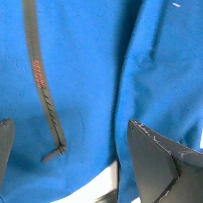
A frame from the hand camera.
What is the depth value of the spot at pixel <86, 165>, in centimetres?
28.9 cm from the camera.
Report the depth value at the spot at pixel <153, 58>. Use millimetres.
Looks like 266 mm.
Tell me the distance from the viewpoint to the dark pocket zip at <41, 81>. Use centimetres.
21.1 cm or so.
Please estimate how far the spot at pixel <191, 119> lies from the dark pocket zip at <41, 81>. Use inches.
Just about 8.0 in.
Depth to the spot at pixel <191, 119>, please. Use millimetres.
It's roughly 289 mm from the lens.
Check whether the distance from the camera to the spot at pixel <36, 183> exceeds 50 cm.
nope
